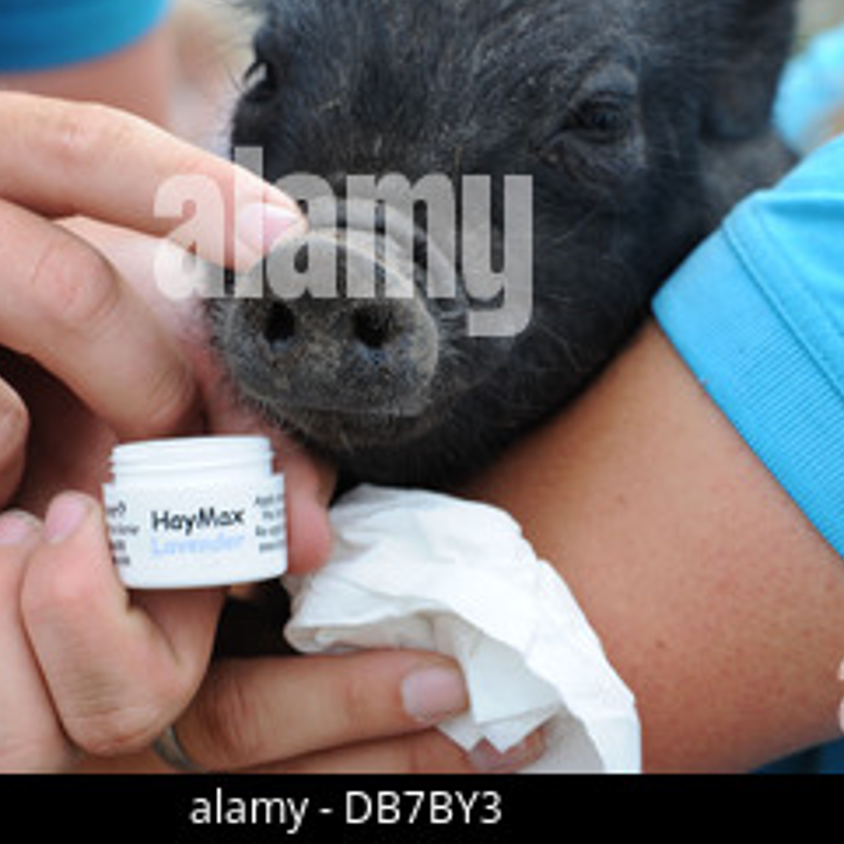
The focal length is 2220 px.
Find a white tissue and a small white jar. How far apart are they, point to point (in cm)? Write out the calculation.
White tissue: at (471, 625), depth ~ 44.6 cm
Small white jar: at (197, 513), depth ~ 41.5 cm
Offset across the image ~ 5.9 cm
Depth offset = 44.6 - 41.5 = 3.1 cm
Total distance = sqrt(offset across the image**2 + depth offset**2) = sqrt(5.9**2 + 3.1**2) = 6.7 cm
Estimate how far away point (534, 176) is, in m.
0.517
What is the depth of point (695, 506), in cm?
47.1
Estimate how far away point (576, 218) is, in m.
0.528
